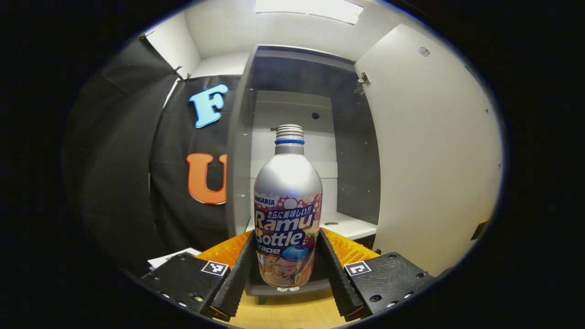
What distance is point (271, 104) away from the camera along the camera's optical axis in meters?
0.572

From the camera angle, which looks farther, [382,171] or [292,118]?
[292,118]

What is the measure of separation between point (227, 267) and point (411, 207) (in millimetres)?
322

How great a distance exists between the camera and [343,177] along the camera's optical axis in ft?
1.735

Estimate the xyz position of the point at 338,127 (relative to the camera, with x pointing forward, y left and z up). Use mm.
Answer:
(565, -194, 179)

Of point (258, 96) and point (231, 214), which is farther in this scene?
point (258, 96)

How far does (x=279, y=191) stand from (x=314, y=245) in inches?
2.75

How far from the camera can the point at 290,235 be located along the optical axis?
10.0 cm

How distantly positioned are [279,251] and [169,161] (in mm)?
819

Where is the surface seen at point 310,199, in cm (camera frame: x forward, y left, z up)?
(10.4, -1.4, -2.9)

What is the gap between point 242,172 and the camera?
1.119 feet

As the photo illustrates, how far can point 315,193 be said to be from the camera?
107mm

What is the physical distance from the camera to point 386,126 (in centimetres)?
28.9

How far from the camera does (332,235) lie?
0.121 meters

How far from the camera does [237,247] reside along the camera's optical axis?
9.7 cm

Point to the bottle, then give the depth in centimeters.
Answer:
[287, 214], 9.9 centimeters

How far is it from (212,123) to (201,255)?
85.0cm

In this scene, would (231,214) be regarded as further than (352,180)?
No
